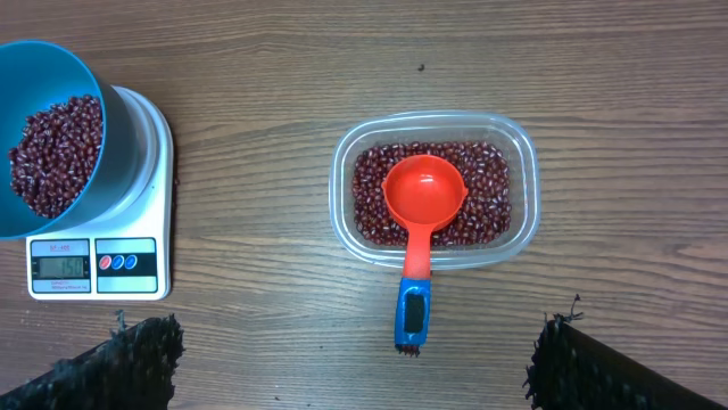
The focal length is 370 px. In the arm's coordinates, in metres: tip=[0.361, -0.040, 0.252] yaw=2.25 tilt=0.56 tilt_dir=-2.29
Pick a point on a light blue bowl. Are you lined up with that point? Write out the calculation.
Light blue bowl: at (47, 75)
Spot straight below the gripper: (390, 272)
Offset right in the picture ~ -0.320 m
Offset up in the picture ~ 0.181 m
Picture right, in the arm's axes = (cos(yaw), sin(yaw)) = (cos(2.25), sin(2.25)) = (-0.628, 0.778)
Picture up, in the arm's axes = (-sin(yaw), cos(yaw)) = (-0.778, -0.628)
Move = offset right * picture right + offset up * picture up = -0.320 * (-0.628, 0.778) + 0.181 * (-0.778, -0.628) = (0.060, -0.363) m
New position = tip + move = (0.361, -0.040) + (0.060, -0.363) = (0.421, -0.403) m
Length of the move = sqrt(0.060**2 + (-0.363)**2) = 0.368 m
Lined up (within 0.02 m)? 0.368 >= 0.02, so no
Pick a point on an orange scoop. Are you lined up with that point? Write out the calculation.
Orange scoop: at (423, 186)
Spot straight below the gripper: (390, 272)
Offset right in the picture ~ 0.030 m
Offset up in the picture ~ 0.075 m
Picture right, in the arm's axes = (cos(yaw), sin(yaw)) = (cos(2.25), sin(2.25)) = (-0.628, 0.778)
Picture up, in the arm's axes = (-sin(yaw), cos(yaw)) = (-0.778, -0.628)
Move = offset right * picture right + offset up * picture up = 0.030 * (-0.628, 0.778) + 0.075 * (-0.778, -0.628) = (-0.077, -0.024) m
New position = tip + move = (0.361, -0.040) + (-0.077, -0.024) = (0.284, -0.064) m
Length of the move = sqrt((-0.077)**2 + (-0.024)**2) = 0.081 m
Lined up (within 0.02 m)? 0.081 >= 0.02, so no
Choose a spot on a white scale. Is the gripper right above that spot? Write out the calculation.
White scale: at (99, 261)
Spot straight below the gripper: (390, 272)
Offset right in the picture ~ -0.294 m
Offset up in the picture ~ 0.007 m
Picture right, in the arm's axes = (cos(yaw), sin(yaw)) = (cos(2.25), sin(2.25)) = (-0.628, 0.778)
Picture up, in the arm's axes = (-sin(yaw), cos(yaw)) = (-0.778, -0.628)
Move = offset right * picture right + offset up * picture up = -0.294 * (-0.628, 0.778) + 0.007 * (-0.778, -0.628) = (0.179, -0.233) m
New position = tip + move = (0.361, -0.040) + (0.179, -0.233) = (0.540, -0.273) m
Length of the move = sqrt(0.179**2 + (-0.233)**2) = 0.294 m
Lined up (within 0.02 m)? 0.294 >= 0.02, so no
